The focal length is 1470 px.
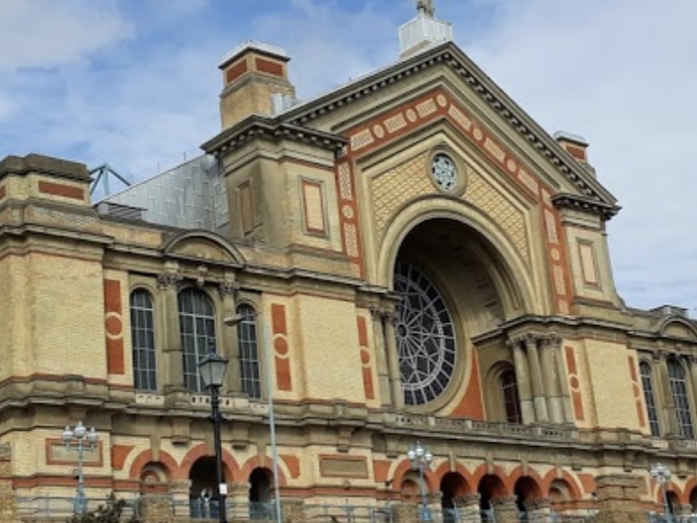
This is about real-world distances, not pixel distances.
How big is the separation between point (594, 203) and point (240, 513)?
90.4ft

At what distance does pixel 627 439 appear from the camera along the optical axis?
203ft

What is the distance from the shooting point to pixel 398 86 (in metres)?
60.3

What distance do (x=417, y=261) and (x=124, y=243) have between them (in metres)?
18.0

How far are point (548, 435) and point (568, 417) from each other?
1.76 meters

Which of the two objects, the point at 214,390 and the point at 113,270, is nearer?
the point at 214,390

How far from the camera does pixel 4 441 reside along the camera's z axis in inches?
1798

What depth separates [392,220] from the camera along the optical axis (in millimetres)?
58391

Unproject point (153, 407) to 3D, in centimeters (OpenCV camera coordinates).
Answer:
(-633, 473, 4828)

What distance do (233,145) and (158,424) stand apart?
1236 centimetres

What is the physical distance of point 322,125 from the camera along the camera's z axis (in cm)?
5685

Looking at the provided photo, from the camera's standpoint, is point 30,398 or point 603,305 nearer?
point 30,398

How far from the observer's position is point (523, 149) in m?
64.6

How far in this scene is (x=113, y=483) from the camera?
46.3m

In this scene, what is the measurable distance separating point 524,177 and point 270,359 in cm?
1814

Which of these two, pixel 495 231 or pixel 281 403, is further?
pixel 495 231

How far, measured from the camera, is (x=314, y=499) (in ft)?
166

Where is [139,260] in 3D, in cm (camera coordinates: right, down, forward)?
(-706, -5, 4998)

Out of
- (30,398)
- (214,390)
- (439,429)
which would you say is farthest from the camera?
(439,429)

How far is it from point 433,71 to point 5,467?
33781mm

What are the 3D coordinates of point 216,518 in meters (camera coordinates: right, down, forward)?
(-3.76, 7.31, 42.29)

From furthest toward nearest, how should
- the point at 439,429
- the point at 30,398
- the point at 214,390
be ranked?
the point at 439,429 → the point at 30,398 → the point at 214,390

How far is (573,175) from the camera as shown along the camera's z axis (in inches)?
2594
